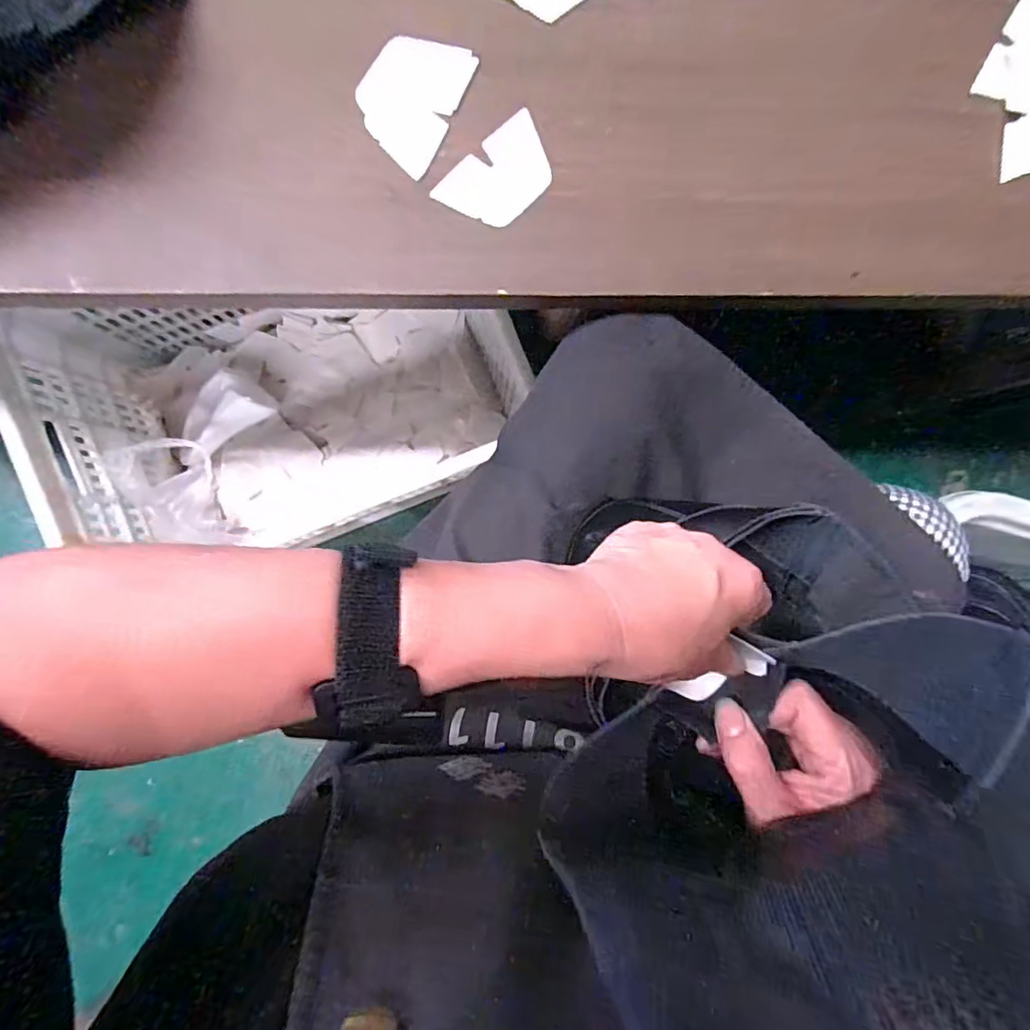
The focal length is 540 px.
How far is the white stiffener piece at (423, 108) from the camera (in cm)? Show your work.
Endpoints: (464, 48), (403, 171)
True span: about 9.3 cm
Apparent span = sqrt((464 - 403)^2 + (171 - 48)^2) = 137 px
Distance = focal length * true span / apparent span = 540 * 9.3 / 137 = 36.7 cm
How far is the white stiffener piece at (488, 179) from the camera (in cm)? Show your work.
Endpoints: (432, 199), (529, 112)
True span: about 8.8 cm
Apparent span = sqrt((529 - 432)^2 + (199 - 112)^2) = 130 px
Distance = focal length * true span / apparent span = 540 * 8.8 / 130 = 36.6 cm
